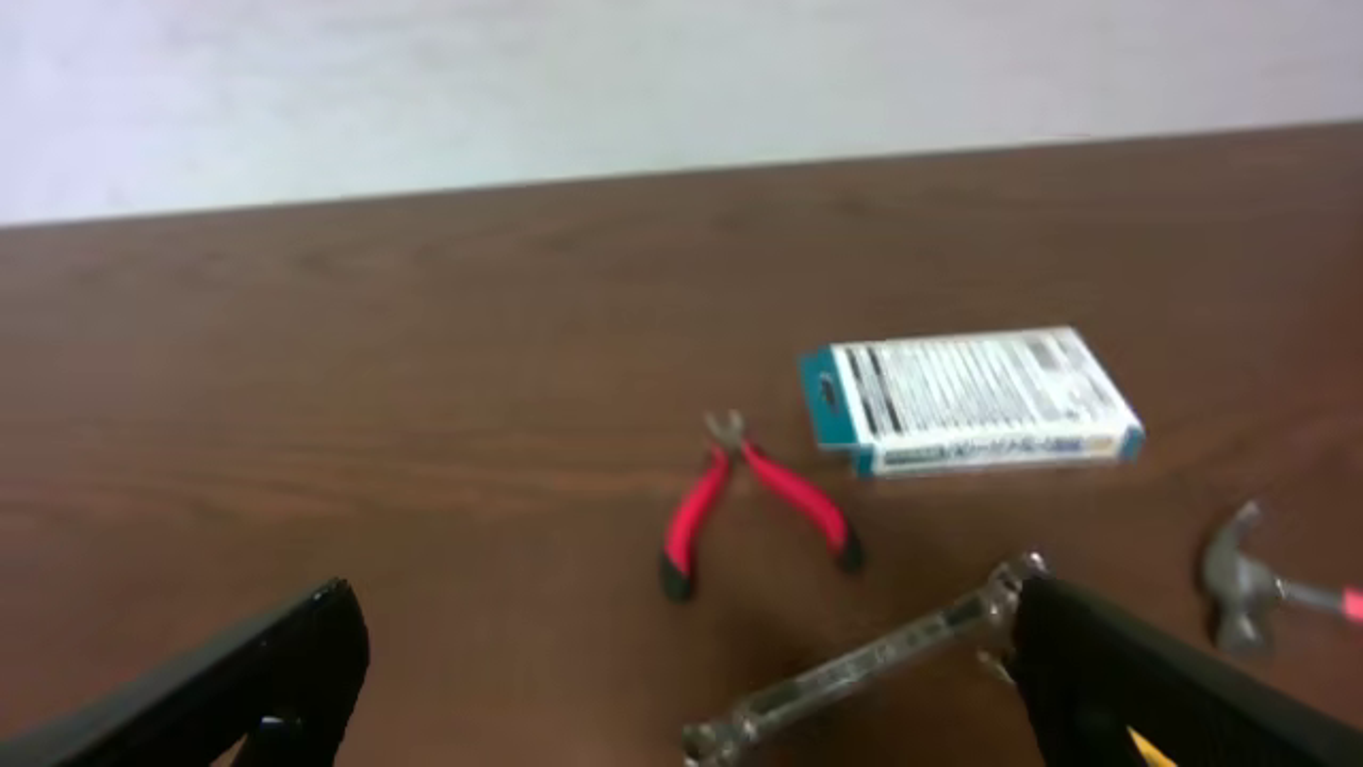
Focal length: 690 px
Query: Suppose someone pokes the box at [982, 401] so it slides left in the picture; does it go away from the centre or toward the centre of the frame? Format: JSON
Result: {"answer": "toward the centre"}
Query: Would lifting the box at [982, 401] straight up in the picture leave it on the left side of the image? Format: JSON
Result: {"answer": "no"}
